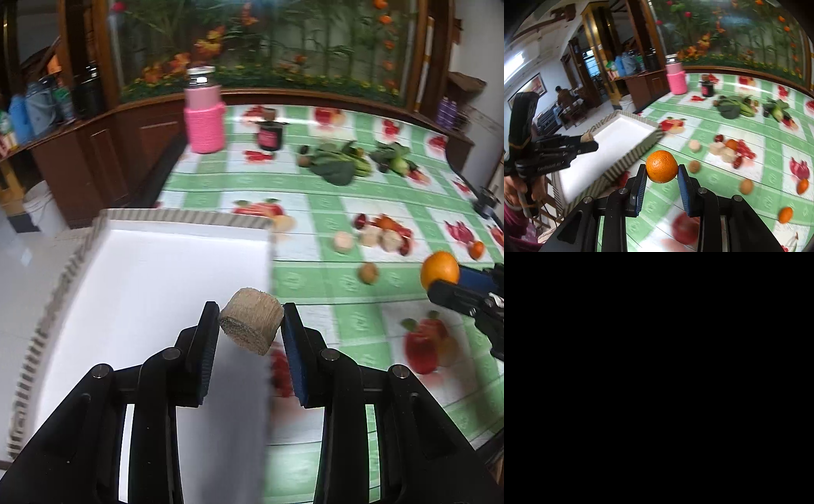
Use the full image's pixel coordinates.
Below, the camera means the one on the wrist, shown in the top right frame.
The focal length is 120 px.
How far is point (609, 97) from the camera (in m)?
2.29
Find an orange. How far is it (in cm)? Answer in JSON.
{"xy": [661, 167], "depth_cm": 10.9}
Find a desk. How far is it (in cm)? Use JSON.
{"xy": [716, 186], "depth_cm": 18.7}
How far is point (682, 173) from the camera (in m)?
0.10
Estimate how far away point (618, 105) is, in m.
2.27
